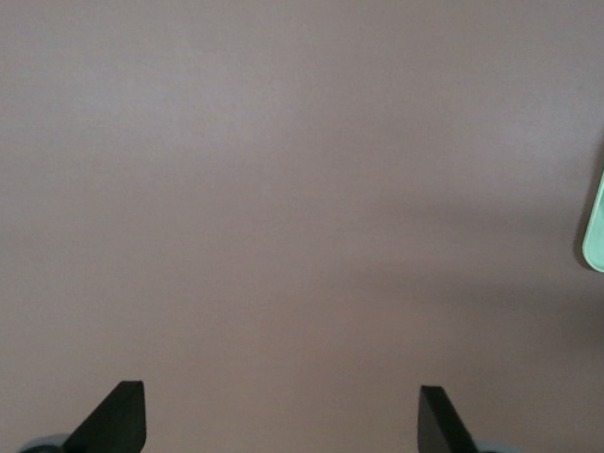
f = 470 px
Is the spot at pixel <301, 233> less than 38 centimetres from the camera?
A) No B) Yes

A

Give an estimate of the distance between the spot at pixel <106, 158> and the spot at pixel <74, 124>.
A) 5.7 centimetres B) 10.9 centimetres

A

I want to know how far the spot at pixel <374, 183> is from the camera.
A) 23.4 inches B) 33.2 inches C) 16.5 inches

A

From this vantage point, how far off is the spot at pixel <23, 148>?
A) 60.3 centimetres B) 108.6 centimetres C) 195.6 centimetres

A

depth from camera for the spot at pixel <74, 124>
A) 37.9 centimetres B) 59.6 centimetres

B

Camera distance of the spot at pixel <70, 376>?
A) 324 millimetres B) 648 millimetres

B

